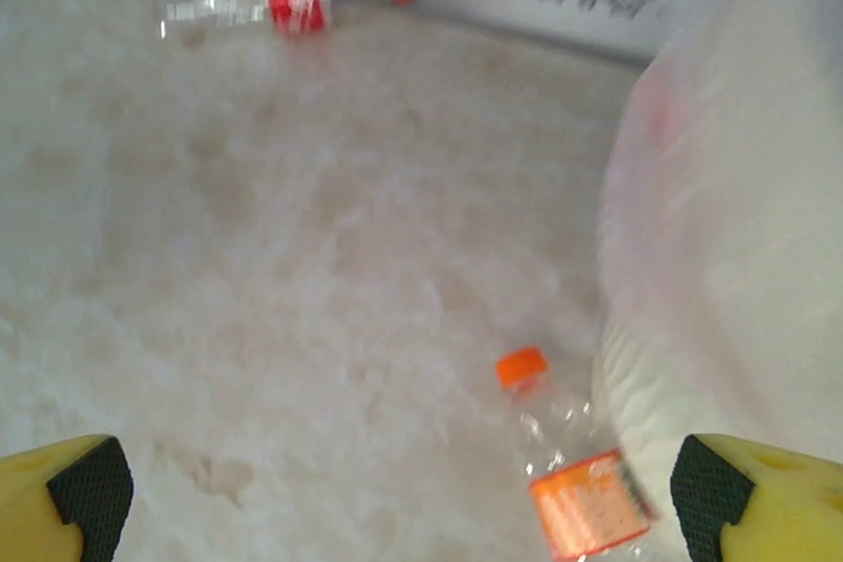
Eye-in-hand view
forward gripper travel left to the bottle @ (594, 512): 126 mm
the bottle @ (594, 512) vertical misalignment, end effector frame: 167 mm down
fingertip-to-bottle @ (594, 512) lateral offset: 98 mm to the right
